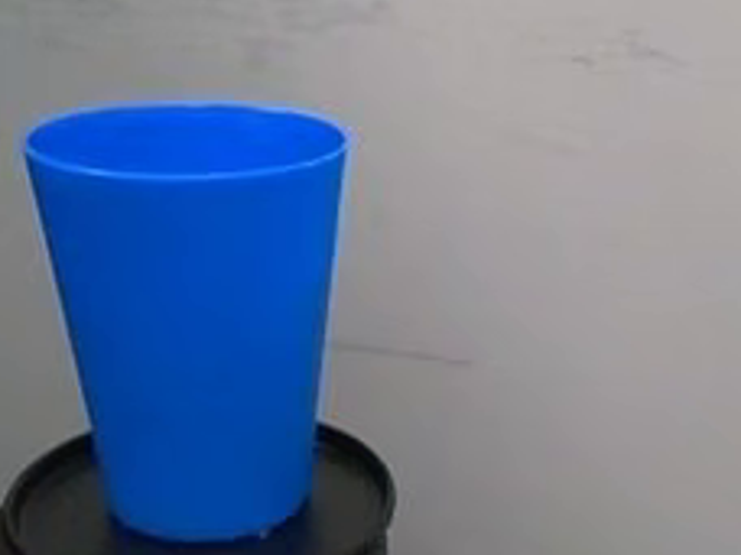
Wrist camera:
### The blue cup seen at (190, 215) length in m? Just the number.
0.093

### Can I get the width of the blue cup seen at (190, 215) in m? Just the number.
0.049

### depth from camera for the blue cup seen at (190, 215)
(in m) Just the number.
0.225

